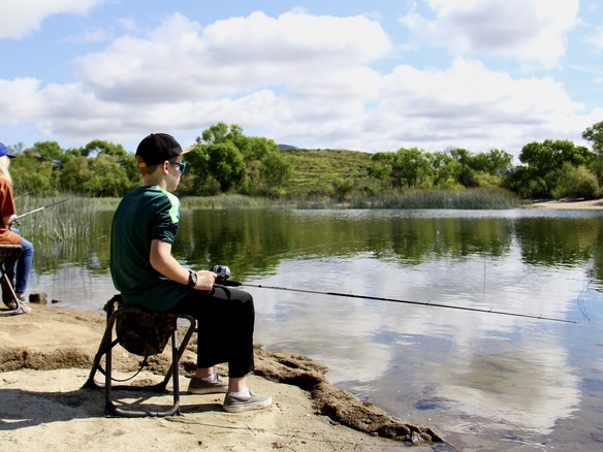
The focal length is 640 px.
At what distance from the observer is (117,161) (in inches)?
2961

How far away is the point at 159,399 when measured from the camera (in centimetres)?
378

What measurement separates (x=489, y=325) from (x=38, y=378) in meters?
4.61

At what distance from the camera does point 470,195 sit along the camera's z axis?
40.2m

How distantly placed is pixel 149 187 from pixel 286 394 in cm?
166

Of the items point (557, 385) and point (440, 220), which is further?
point (440, 220)

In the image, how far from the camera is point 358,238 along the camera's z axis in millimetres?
17652

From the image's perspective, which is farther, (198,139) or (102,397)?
(198,139)

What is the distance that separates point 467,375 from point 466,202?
35.8m

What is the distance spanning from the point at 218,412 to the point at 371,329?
315 centimetres

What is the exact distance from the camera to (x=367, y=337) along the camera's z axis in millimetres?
6186

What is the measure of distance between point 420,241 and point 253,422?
13.4 meters

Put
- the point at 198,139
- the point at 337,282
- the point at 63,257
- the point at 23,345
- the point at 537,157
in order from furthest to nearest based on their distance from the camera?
the point at 198,139
the point at 537,157
the point at 63,257
the point at 337,282
the point at 23,345

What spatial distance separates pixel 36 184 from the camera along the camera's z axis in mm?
50855

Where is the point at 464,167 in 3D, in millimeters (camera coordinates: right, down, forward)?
(14898, -5358, 59449)

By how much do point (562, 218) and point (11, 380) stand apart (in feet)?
88.7

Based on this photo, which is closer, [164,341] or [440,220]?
[164,341]

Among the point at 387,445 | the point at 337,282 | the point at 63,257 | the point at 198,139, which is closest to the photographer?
the point at 387,445

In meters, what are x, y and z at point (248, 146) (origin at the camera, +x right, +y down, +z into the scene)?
(-6.04, -9.08, 72.16)

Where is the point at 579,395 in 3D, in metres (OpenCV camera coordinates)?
(1.95, 1.19, 4.58)

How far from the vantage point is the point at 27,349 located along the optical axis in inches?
166

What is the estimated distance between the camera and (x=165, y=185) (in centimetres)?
357

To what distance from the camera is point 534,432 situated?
12.6ft
